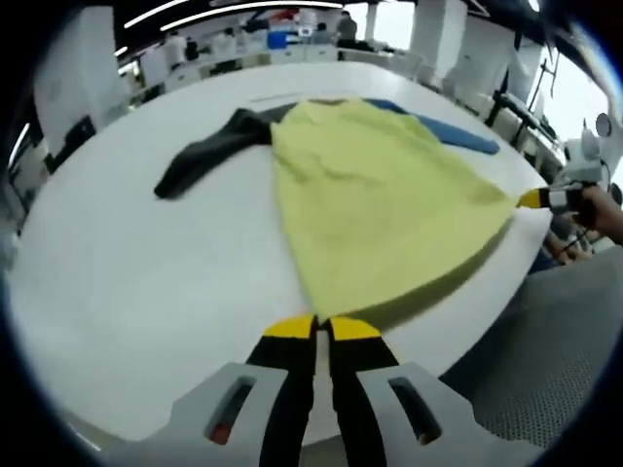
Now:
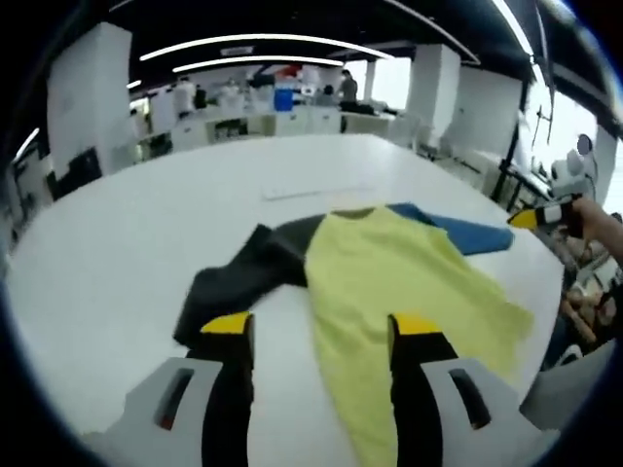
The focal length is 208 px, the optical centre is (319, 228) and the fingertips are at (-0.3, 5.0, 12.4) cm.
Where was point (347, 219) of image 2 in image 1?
[320, 104]
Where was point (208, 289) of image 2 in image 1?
[190, 150]
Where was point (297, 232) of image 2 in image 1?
[272, 113]
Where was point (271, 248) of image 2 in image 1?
[246, 120]
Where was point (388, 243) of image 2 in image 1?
[360, 121]
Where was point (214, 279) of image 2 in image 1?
[196, 145]
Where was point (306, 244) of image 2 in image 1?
[278, 119]
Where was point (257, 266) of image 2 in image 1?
[234, 133]
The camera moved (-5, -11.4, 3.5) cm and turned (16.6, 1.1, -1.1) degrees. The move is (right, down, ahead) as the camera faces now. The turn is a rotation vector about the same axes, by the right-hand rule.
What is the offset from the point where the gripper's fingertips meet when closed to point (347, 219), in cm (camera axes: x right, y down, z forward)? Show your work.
In image 1: (320, 104)
Lens distortion: too large to triangulate
Estimated depth ≈ 37.7 cm
Right of the camera = (x - centre x) · depth / focal length = (347 - 319) · 37.7 / 208 = 5.1 cm
Down from the camera = (y - centre y) · depth / focal length = (219 - 228) · 37.7 / 208 = -1.6 cm
From the fingertips = (right, down, depth) - fingertips = (5.1, -1.6, 37.7) - (-0.3, 5.0, 12.4) = (5.4, -6.6, 25.3) cm
If I closed now, would that point be between the fingertips? no
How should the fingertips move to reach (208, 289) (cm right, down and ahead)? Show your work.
In image 1: (190, 150)
Lens distortion: too large to triangulate
Estimated depth ≈ 21.6 cm
Right of the camera ≈ -13.3 cm
Down from the camera ≈ 7.3 cm
From the fingertips = (right, down, depth) - fingertips = (-13.3, 7.3, 21.6) - (-0.3, 5.0, 12.4) = (-13.0, 2.3, 9.2) cm
If I closed now, would that point be between the fingertips? no
